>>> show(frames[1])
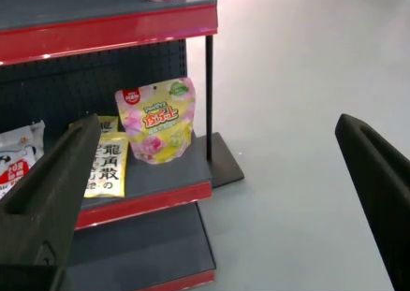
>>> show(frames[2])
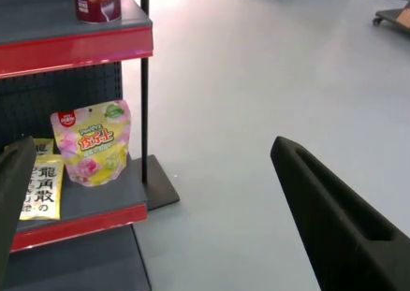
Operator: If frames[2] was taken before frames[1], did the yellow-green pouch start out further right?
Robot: no
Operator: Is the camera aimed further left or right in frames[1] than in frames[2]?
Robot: left
